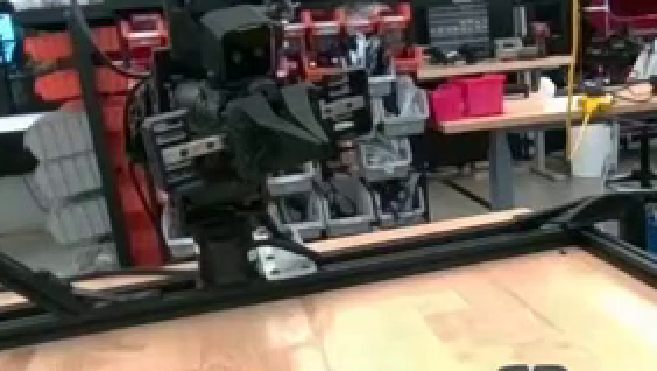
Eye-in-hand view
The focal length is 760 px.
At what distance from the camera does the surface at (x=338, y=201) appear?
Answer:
2.38 m
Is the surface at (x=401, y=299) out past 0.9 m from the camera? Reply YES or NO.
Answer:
NO
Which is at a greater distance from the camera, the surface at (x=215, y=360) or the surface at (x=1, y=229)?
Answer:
The surface at (x=1, y=229)
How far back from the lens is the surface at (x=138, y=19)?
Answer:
2.31 m
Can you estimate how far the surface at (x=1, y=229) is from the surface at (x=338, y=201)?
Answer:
1.86 m
